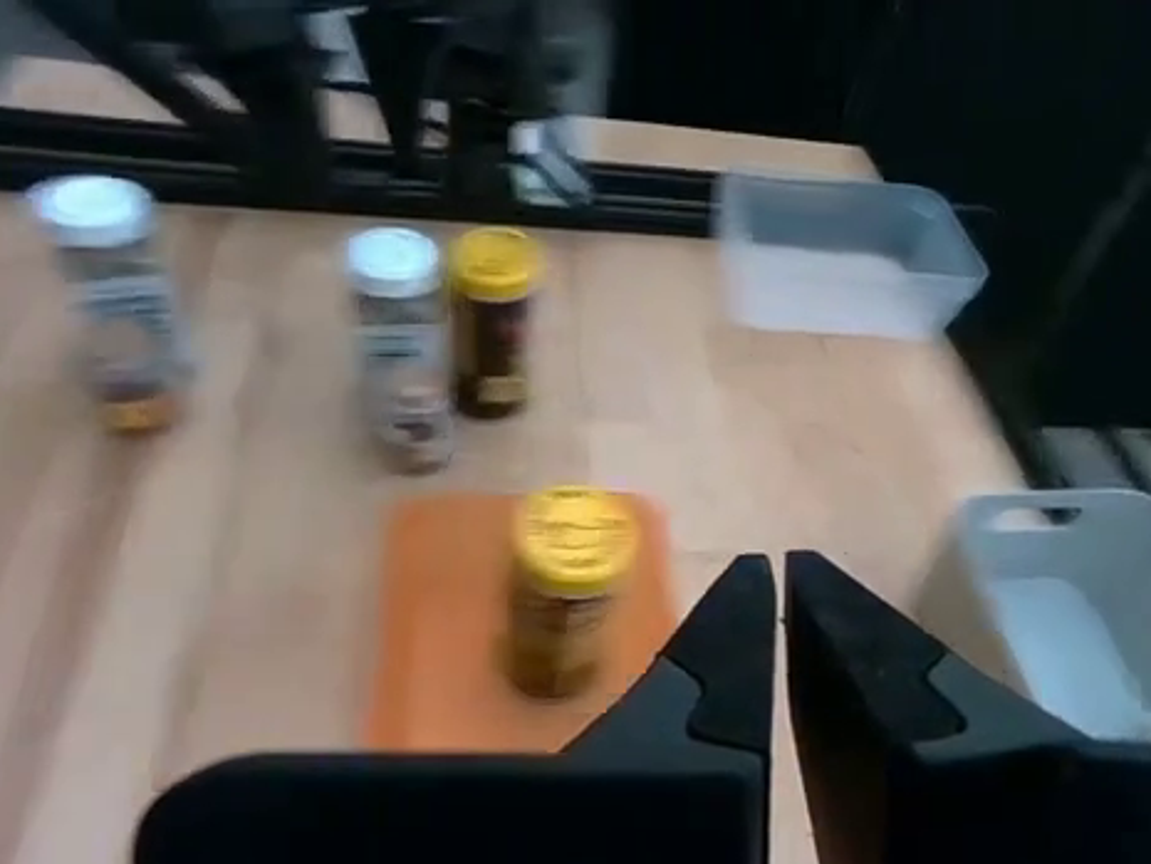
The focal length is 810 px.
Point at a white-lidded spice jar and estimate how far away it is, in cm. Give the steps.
Position in the image: (392, 256)
Opposite edges: (390, 229), (419, 472)
Size in the image = √((419 − 390)² + (472 − 229)²) = 245 px
True size ≈ 13.1 cm
Depth = focal length × true size / size in the image = 810 × 13.1 / 245 = 43.3 cm
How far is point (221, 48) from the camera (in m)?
0.280
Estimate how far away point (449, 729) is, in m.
0.363
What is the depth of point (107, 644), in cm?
35.6
